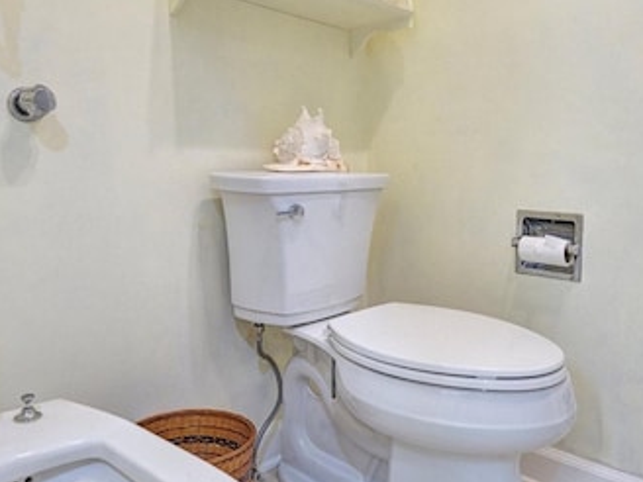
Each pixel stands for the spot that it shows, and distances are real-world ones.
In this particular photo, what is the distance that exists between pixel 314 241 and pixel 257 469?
62cm

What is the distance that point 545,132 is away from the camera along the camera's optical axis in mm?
1263

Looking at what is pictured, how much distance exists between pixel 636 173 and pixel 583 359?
1.46 feet

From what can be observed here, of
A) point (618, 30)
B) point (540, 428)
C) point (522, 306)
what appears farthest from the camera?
point (522, 306)

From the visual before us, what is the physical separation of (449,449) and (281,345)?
2.06 ft

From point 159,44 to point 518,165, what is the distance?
2.89 ft

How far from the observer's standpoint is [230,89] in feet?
4.22

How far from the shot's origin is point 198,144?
124 cm

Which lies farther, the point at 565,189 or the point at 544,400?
the point at 565,189

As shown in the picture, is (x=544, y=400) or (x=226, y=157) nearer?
(x=544, y=400)

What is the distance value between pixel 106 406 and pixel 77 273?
283 mm

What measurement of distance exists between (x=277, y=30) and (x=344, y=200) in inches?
19.2

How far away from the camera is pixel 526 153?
51.2 inches

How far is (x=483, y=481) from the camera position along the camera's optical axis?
992mm

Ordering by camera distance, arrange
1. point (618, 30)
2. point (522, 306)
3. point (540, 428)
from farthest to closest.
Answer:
point (522, 306)
point (618, 30)
point (540, 428)

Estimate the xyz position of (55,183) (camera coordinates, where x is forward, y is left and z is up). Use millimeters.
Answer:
(1034, 494, 112)

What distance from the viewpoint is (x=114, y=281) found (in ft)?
3.71

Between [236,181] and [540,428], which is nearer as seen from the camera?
[540,428]

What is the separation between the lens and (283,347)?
1491mm

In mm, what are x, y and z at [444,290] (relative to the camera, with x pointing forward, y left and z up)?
(1494, -336, -131)

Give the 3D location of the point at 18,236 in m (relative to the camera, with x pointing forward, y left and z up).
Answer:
(1.00, 0.54, 0.01)

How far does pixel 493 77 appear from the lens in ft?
4.38

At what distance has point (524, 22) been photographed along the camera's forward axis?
4.15 feet
